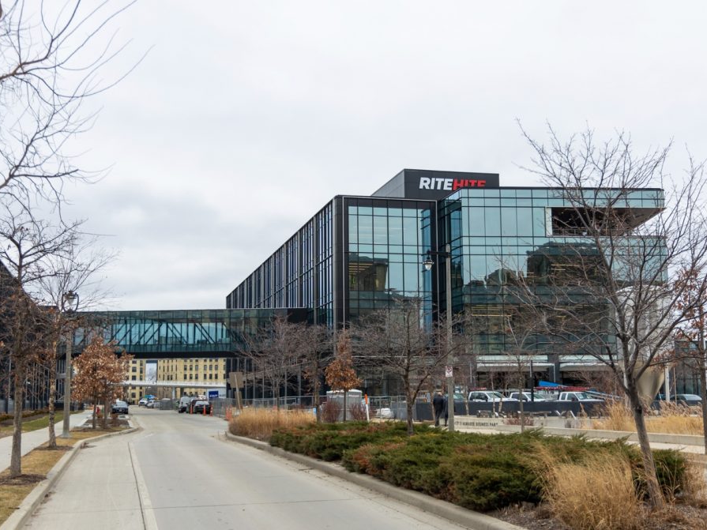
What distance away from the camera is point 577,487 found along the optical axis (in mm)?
8264

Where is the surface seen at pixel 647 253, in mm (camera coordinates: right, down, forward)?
(3890, -157, 9973)

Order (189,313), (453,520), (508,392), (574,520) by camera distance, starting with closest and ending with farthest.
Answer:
(574,520) → (453,520) → (508,392) → (189,313)

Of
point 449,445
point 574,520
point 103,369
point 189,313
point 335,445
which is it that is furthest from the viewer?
point 189,313

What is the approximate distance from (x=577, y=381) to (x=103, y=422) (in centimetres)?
3936

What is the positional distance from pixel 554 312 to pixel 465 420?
25.0 m

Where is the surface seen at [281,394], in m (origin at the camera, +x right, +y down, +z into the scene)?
(-6.67, 12.02, 69.57)

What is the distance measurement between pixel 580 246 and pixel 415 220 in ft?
159

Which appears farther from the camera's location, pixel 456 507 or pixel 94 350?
pixel 94 350

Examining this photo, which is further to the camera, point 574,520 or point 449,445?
point 449,445

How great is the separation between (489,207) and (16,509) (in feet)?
162

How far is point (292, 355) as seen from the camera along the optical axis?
133 ft

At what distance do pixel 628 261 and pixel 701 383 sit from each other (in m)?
9.54

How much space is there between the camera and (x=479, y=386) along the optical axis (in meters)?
59.1

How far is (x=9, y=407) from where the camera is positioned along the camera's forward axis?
61996 millimetres

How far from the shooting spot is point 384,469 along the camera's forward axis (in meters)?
13.3

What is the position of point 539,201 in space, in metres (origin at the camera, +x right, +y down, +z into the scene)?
(14.13, -4.87, 57.25)

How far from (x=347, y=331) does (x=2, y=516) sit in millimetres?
26956

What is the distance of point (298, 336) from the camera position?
44.1 metres

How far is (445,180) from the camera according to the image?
66.7 m

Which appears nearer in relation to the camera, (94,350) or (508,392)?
(94,350)

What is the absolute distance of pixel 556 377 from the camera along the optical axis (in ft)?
202

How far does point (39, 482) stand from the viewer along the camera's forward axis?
45.6 feet
